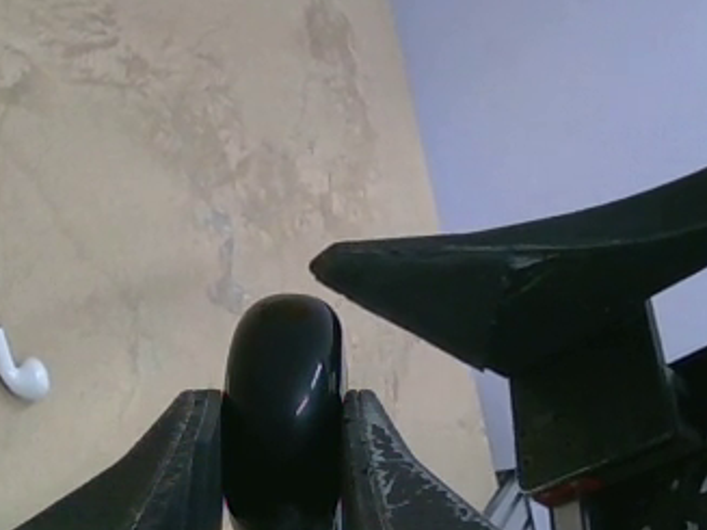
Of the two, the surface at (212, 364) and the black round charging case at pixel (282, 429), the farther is the surface at (212, 364).
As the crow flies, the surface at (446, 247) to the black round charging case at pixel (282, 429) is 3.7 inches.
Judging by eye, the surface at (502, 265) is 8.6 inches from the camera.
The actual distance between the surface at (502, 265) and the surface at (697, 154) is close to 21.3 inches.
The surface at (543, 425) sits 9.4 inches from the camera.
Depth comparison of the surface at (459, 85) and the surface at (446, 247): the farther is the surface at (459, 85).
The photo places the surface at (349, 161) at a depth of 24.0 inches.
